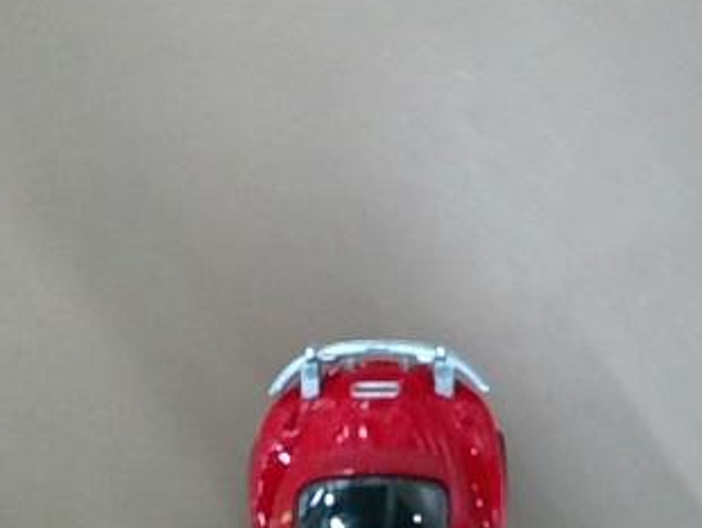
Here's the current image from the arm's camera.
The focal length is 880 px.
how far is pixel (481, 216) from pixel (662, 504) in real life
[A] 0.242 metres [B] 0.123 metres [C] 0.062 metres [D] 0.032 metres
B
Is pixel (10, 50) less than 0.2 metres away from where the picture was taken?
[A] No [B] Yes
A
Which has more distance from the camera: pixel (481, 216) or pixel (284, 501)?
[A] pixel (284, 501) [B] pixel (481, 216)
B
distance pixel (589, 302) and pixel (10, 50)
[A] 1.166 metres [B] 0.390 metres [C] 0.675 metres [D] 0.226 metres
D
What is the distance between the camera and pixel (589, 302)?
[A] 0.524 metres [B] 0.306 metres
B
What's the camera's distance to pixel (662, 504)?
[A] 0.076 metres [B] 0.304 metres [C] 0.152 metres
B
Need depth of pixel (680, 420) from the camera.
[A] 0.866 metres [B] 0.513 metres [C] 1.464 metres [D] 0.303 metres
D
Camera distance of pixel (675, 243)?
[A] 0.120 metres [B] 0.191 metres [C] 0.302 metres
C
